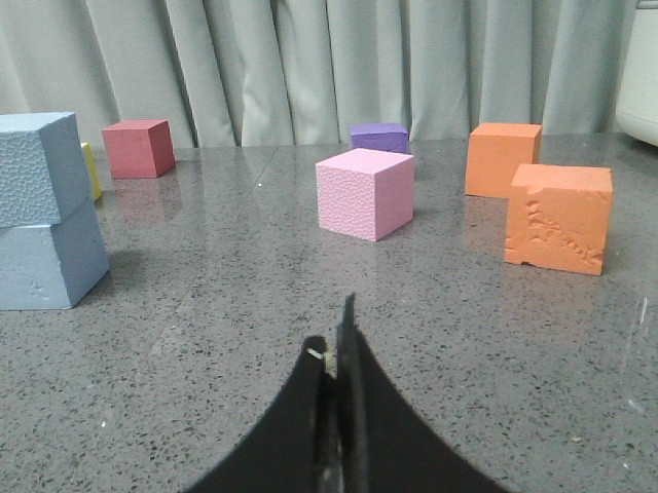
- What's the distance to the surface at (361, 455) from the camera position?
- The surface at (361, 455) sits about 6.9 cm away.
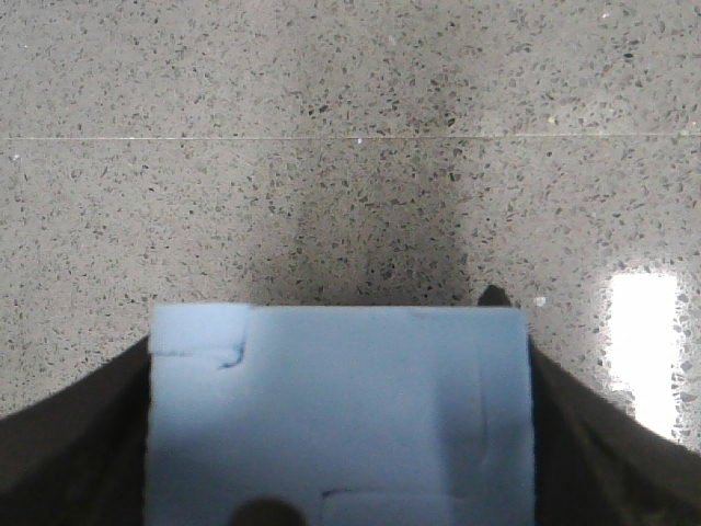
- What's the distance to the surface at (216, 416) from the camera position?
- The surface at (216, 416) sits about 8.4 cm away.
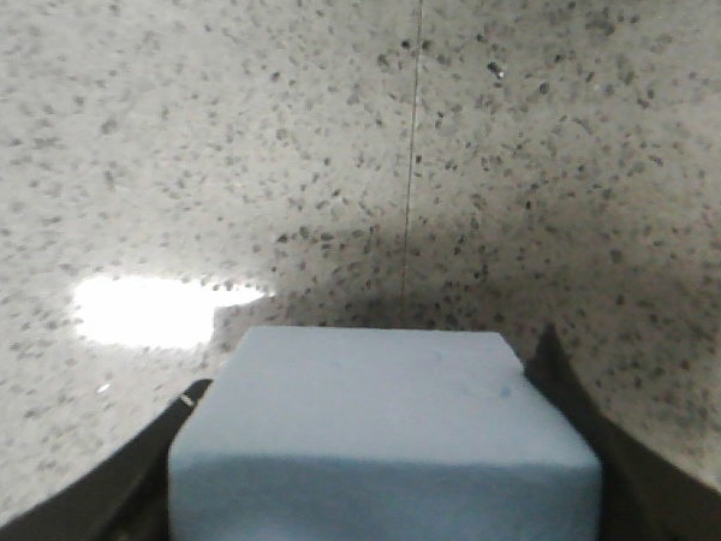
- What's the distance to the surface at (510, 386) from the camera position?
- The surface at (510, 386) sits about 10.9 cm away.
